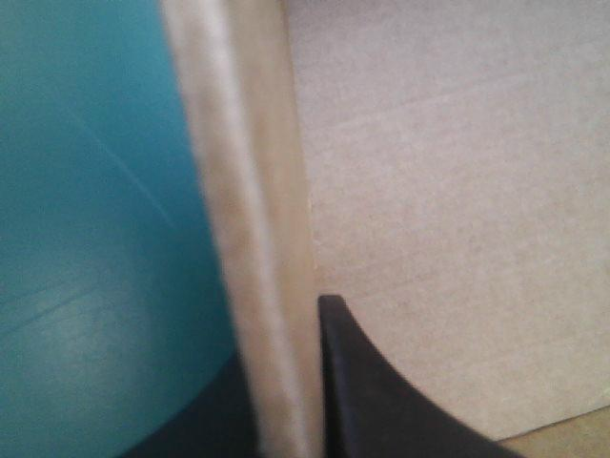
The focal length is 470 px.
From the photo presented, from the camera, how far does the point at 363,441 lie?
0.200 ft

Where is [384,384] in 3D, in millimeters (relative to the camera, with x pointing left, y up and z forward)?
(-14, -29, 77)

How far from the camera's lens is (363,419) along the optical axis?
0.219 ft

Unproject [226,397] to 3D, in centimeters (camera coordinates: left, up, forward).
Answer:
(1.2, -3.0, 7.4)

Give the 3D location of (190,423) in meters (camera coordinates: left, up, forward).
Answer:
(0.016, -0.031, 0.067)

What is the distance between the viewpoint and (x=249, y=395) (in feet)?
0.24

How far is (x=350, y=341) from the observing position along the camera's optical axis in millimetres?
92

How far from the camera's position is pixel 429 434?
0.204 feet

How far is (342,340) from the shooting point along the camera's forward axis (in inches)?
3.62

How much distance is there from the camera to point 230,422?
0.220 feet

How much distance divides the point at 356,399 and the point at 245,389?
0.02m

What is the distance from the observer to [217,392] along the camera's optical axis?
7.6 centimetres

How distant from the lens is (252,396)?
75mm

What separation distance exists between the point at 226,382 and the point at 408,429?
0.03 meters
